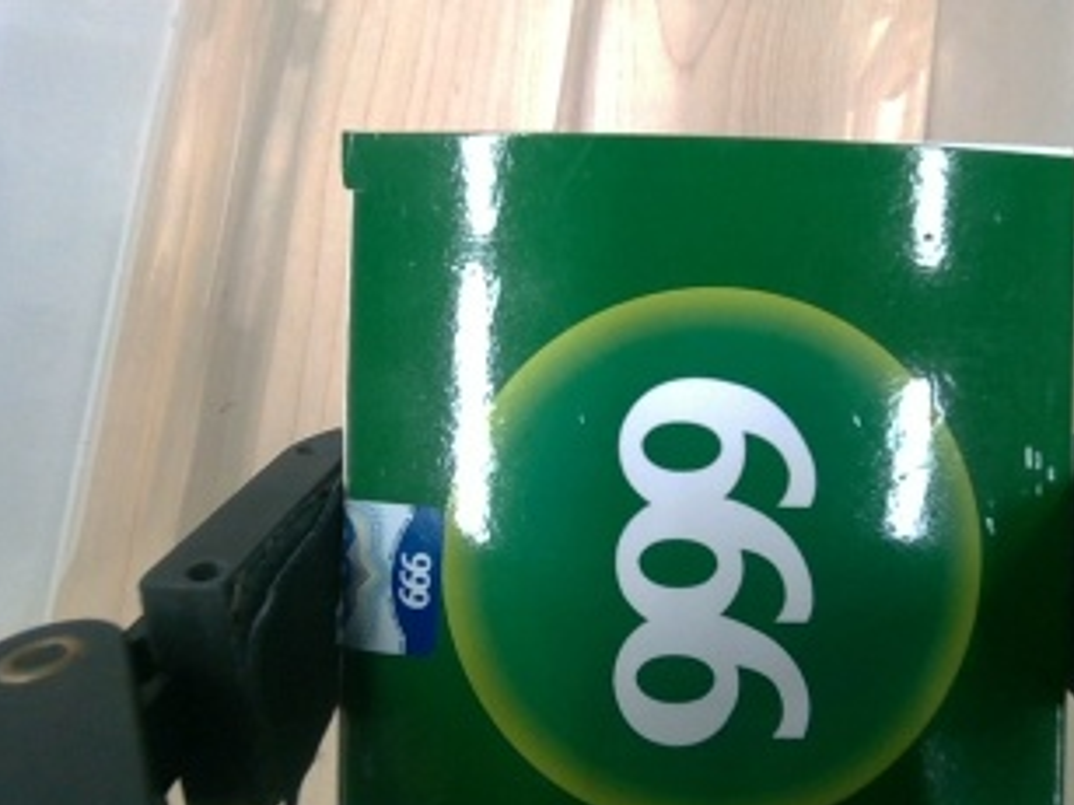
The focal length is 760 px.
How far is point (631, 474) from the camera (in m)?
0.07
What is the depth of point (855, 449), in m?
0.07
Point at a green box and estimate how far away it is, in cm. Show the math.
Location: (708, 509)
Edge pixels: (346, 486), (1067, 496)
Size in pixels = sqrt((1067 - 346)**2 + (496 - 486)**2) = 721 px
Physical size ~ 7.3 cm
Distance = focal length * physical size / size in pixels = 760 * 7.3 / 721 = 7.7 cm
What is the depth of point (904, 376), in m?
0.07
